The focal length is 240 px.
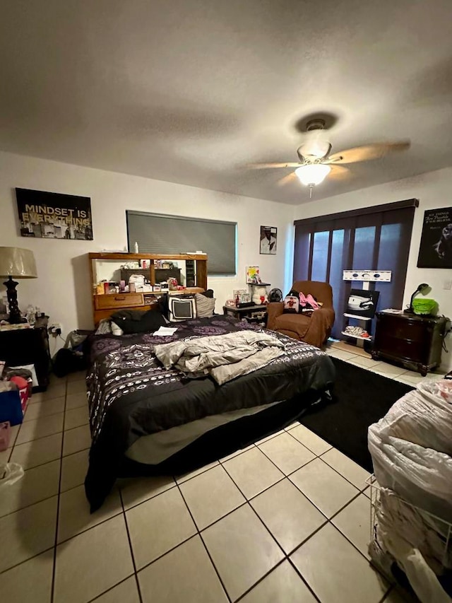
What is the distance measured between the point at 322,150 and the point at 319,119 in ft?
1.03

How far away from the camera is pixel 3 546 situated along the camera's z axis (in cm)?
114

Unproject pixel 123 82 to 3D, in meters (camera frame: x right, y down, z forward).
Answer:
(-0.67, -1.42, 1.56)

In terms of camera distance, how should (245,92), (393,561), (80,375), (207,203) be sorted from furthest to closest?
(207,203), (80,375), (245,92), (393,561)

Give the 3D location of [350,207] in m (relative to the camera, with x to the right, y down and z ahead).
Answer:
(2.00, -1.51, 3.87)

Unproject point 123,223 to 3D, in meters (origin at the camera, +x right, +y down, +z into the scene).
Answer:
(-1.37, -1.05, 3.22)

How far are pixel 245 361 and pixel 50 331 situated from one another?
255 centimetres

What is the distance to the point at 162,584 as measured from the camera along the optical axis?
1014mm

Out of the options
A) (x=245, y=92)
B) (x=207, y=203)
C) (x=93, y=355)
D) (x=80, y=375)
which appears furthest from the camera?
(x=207, y=203)

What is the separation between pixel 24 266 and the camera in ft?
7.75

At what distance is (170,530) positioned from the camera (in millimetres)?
1217

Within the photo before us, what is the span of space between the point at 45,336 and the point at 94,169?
2066mm

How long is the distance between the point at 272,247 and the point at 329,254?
1.03 m

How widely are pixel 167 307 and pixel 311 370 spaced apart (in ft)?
6.44

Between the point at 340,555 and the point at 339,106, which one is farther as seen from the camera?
the point at 339,106

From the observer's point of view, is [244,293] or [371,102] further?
[244,293]

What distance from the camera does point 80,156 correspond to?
2.63 m

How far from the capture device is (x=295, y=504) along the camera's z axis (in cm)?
135

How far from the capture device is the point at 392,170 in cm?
296

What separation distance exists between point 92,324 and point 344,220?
4151mm

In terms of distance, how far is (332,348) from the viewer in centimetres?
386

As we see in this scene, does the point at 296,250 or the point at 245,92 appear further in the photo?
the point at 296,250

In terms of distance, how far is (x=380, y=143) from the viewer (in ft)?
7.53
